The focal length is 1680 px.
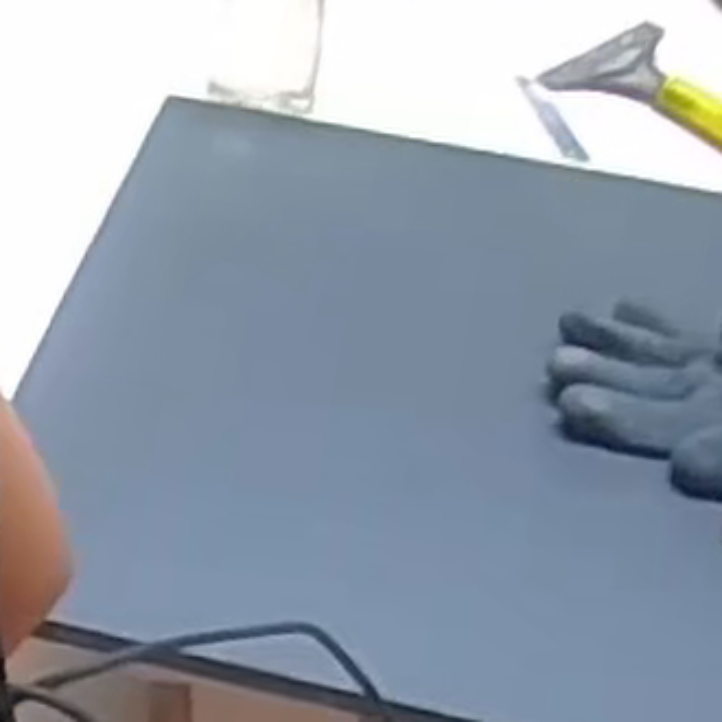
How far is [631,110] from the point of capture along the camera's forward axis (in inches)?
46.68

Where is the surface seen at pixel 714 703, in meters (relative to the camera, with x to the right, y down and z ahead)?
(0.199, 0.194, 0.963)

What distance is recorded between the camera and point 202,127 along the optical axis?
1.135 metres

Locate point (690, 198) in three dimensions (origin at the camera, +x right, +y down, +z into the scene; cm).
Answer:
(21.3, -10.5, 113.6)

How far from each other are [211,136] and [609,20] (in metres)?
0.326

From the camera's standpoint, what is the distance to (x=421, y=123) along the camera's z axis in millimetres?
1164

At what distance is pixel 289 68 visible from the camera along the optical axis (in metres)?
1.181

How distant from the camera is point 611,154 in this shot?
114.9cm

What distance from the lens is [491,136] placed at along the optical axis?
116.4 cm

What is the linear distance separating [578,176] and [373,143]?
0.453 ft

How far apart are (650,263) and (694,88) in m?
0.196

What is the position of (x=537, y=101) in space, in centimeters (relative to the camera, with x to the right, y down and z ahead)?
(12.0, -17.7, 119.4)

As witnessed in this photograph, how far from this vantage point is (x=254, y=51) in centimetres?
119.5

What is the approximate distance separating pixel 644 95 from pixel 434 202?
193 millimetres

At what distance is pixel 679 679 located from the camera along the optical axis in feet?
3.198

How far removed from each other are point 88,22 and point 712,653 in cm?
62.2

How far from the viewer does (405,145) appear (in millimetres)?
1151
